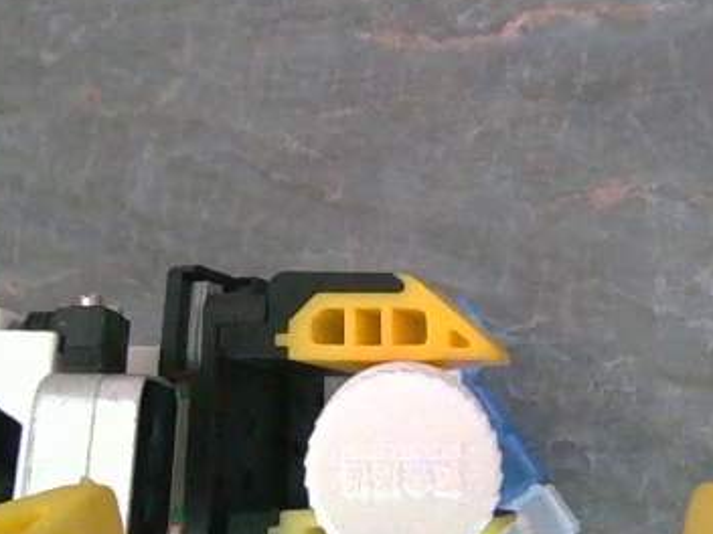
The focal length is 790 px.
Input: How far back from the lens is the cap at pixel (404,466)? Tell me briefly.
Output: From the lens, the cap at pixel (404,466) is about 0.164 meters away.
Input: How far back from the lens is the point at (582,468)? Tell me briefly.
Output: From the lens, the point at (582,468) is about 0.382 meters away.
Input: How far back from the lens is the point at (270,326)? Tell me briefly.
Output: From the lens, the point at (270,326) is about 0.231 meters away.
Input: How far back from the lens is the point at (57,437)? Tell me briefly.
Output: From the lens, the point at (57,437) is about 0.173 meters away.
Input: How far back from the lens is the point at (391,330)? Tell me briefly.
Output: From the lens, the point at (391,330) is about 0.228 meters away.
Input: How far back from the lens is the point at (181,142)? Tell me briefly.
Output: From the lens, the point at (181,142) is about 0.532 meters away.
